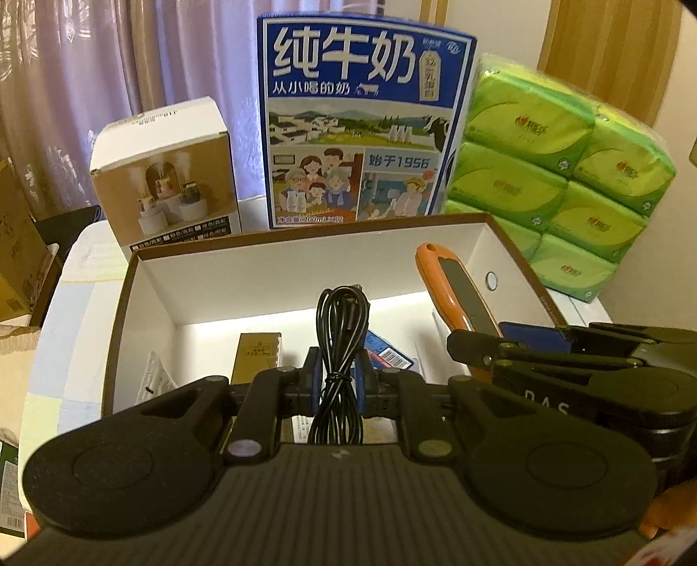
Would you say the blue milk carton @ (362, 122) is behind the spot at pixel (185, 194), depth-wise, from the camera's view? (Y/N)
Y

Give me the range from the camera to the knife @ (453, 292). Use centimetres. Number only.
18.6

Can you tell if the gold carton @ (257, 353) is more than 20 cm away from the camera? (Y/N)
Y

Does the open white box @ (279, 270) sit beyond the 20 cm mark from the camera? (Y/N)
Y

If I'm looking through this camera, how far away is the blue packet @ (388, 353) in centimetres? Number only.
27.5

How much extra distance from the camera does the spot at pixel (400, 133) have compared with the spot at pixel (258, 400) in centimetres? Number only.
25.9

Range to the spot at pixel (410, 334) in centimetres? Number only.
33.8

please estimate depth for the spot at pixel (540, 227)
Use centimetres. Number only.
33.6

